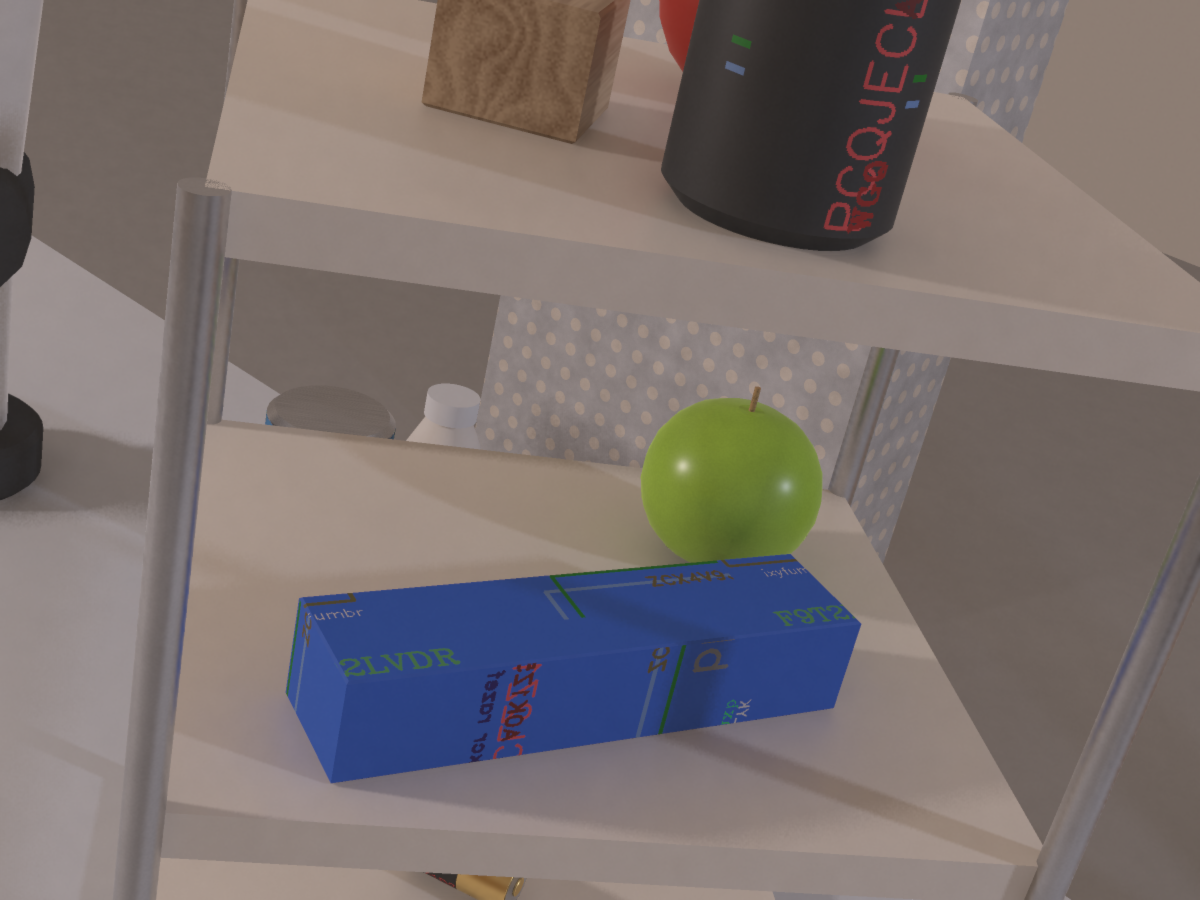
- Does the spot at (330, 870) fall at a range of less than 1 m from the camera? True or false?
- True
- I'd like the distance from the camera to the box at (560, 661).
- 0.496 m
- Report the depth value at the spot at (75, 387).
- 1.108 m
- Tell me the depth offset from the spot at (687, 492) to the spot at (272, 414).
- 0.288 m
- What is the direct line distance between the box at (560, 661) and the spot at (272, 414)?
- 0.444 m
